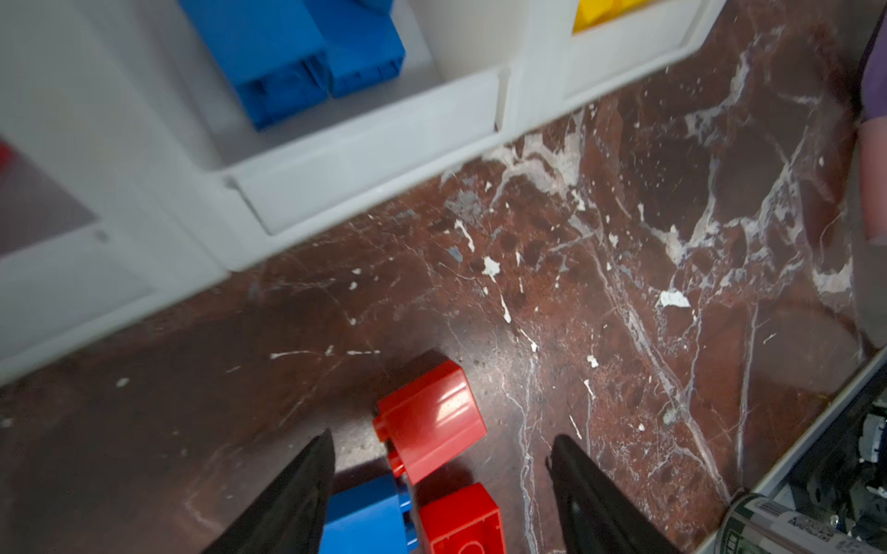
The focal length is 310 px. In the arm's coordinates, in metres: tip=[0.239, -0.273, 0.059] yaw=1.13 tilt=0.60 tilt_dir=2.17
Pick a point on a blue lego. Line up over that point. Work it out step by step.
Blue lego: at (367, 526)
Going straight down, the gripper lands at: (410, 411)
Offset right in the picture ~ -0.017 m
Offset up in the picture ~ -0.040 m
Picture right, in the arm's axes = (cos(yaw), sin(yaw)) = (cos(1.13), sin(1.13)) = (0.427, 0.904)
Picture up, in the arm's axes = (-sin(yaw), cos(yaw)) = (-0.904, 0.427)
Move = offset right * picture right + offset up * picture up = -0.017 * (0.427, 0.904) + (-0.040) * (-0.904, 0.427) = (0.029, -0.032) m
Goal = tip + move = (0.239, -0.273) + (0.029, -0.032) = (0.268, -0.305) m
Length of the move = sqrt(0.029**2 + (-0.032)**2) = 0.043 m
Lined up before moving (within 0.02 m)? 0.043 >= 0.02, so no
